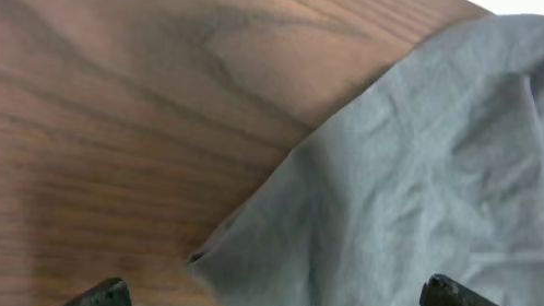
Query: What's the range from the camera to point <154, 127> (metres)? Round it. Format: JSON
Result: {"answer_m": 0.15}
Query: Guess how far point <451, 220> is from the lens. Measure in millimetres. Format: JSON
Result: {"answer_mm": 202}
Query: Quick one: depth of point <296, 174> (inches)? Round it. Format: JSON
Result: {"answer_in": 7}
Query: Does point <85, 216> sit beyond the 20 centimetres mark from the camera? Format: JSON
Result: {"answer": false}
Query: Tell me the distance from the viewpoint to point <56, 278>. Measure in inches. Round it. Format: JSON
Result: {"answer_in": 5}
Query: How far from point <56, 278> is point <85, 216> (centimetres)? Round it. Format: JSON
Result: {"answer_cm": 2}
